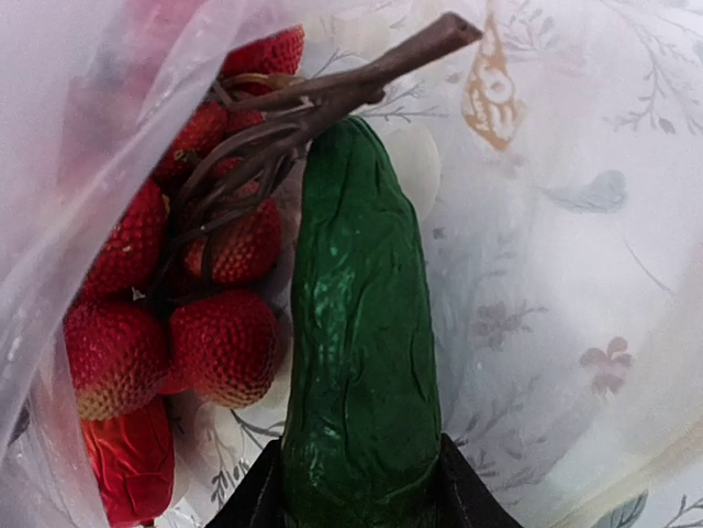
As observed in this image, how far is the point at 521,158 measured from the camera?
10.5 centimetres

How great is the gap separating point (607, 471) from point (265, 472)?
9.0 centimetres

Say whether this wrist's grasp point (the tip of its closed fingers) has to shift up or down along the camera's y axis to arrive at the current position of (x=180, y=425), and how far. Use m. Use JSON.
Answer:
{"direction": "down", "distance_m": 0.020}

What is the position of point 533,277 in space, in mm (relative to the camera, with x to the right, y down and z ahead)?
(51, 4, 97)

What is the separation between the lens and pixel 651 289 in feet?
0.265

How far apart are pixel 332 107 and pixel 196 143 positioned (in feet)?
0.170

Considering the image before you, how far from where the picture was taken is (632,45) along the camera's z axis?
9.2 cm

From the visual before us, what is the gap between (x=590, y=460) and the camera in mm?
78

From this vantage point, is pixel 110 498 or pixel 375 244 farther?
pixel 110 498

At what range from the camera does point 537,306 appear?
3.74 inches

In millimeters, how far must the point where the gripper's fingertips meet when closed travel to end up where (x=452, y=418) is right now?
28

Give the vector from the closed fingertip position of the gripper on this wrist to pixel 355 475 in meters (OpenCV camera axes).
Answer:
(-0.001, -0.010, -0.027)

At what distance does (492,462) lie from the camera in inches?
3.57

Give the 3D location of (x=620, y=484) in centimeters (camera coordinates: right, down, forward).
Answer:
(7.4, 6.1, 7.2)

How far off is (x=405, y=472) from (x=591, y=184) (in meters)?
0.093

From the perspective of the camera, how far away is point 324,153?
0.276 feet

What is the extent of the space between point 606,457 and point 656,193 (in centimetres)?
7.6

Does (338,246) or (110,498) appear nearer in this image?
(338,246)

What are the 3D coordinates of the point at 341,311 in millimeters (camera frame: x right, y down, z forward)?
(-2, 10, 72)

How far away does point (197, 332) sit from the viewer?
100mm

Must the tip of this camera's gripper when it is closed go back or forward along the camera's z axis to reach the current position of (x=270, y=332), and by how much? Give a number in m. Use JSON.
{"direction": "forward", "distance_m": 0.019}

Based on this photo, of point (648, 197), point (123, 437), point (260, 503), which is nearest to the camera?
point (260, 503)

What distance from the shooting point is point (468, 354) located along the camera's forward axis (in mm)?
101

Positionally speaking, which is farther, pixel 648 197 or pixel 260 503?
pixel 648 197

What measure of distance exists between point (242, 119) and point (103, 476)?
0.134m

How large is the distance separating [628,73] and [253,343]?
15.1 cm

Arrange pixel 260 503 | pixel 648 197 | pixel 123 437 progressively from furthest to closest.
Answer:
pixel 123 437, pixel 648 197, pixel 260 503
